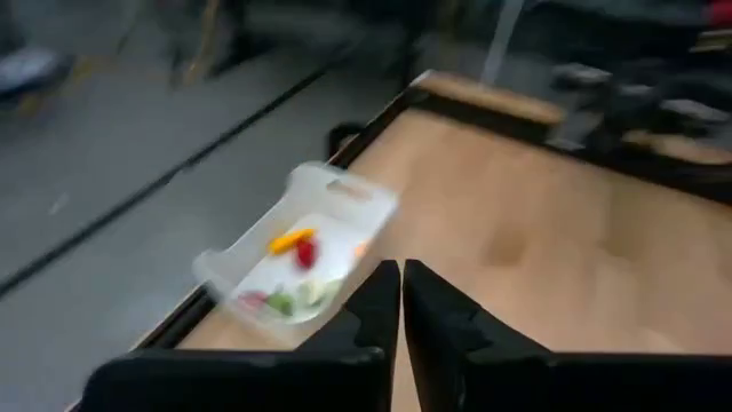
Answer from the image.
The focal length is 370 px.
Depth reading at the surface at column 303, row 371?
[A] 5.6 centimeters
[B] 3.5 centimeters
B
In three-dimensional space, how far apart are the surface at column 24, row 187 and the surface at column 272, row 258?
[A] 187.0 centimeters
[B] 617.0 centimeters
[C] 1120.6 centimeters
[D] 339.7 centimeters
A
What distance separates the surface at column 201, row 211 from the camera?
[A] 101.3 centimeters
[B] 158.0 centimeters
B
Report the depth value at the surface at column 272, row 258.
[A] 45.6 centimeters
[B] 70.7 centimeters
A
